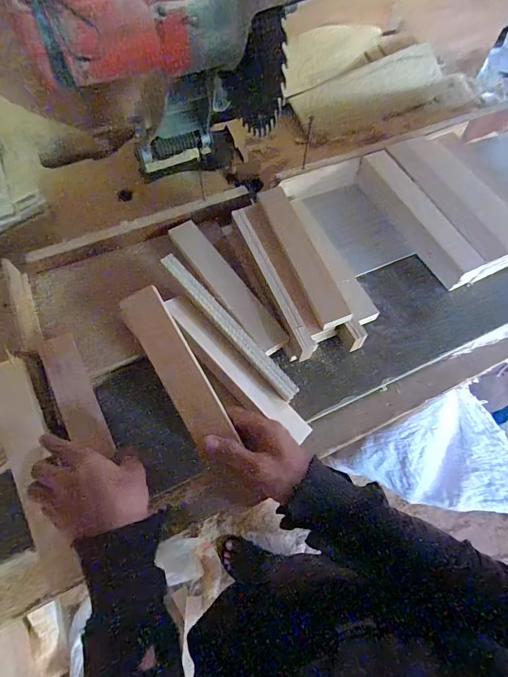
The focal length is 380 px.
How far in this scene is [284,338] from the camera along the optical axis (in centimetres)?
48.5

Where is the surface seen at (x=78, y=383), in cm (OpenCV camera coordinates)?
(-21.2, 5.5, 45.1)

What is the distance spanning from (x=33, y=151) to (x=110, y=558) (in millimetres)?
709

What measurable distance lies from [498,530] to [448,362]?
1011mm

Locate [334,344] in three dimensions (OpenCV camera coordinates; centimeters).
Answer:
(11.3, 0.8, 52.2)

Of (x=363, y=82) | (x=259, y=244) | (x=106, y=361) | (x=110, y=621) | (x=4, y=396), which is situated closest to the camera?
(x=110, y=621)

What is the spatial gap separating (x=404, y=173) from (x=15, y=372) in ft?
2.001

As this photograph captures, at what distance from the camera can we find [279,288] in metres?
0.491

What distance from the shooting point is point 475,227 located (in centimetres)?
54.7

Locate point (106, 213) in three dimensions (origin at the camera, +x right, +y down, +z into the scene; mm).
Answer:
(-262, -222, 664)

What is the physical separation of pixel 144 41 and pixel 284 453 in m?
0.446

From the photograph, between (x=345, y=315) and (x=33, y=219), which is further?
(x=33, y=219)

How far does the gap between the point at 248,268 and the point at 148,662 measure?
44.5 cm

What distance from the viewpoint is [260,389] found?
455 mm

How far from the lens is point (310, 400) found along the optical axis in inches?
19.63

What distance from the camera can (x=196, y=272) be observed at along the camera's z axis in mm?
523

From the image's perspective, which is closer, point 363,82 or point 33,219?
point 33,219

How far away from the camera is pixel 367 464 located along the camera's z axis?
1011 millimetres

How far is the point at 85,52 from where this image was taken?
1.263 feet

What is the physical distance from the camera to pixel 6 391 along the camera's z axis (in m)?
0.416

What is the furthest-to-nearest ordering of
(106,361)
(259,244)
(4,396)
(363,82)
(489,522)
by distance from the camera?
(489,522) → (363,82) → (259,244) → (106,361) → (4,396)

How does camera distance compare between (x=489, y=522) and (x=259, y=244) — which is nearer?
(x=259, y=244)

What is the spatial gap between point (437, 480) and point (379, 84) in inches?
34.69
